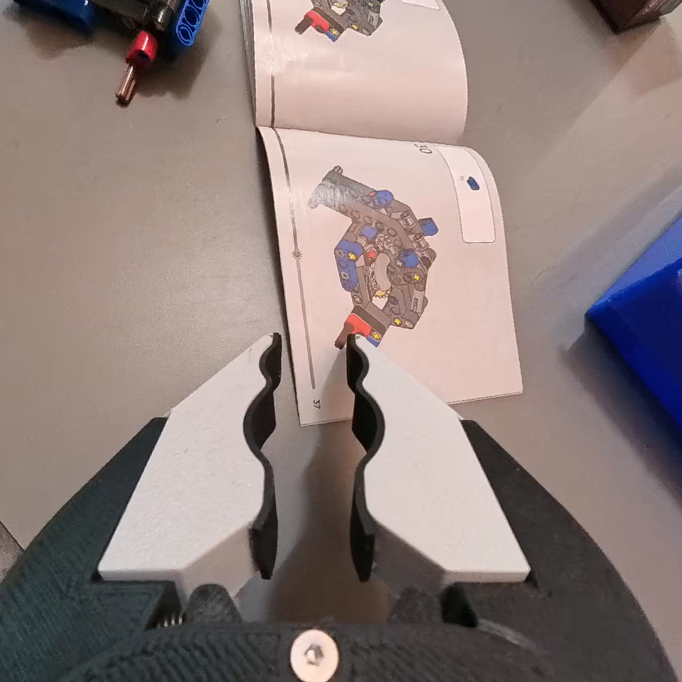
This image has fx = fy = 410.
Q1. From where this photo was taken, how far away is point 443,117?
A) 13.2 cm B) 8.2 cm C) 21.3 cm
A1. C

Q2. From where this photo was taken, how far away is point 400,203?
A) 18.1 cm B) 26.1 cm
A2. A

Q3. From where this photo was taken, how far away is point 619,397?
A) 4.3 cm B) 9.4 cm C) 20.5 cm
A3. C

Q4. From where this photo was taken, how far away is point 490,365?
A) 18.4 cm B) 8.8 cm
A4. A

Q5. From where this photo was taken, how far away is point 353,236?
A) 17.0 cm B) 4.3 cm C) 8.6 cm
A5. A

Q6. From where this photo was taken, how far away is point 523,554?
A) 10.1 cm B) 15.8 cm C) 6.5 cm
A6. C

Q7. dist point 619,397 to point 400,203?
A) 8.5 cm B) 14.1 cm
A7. B

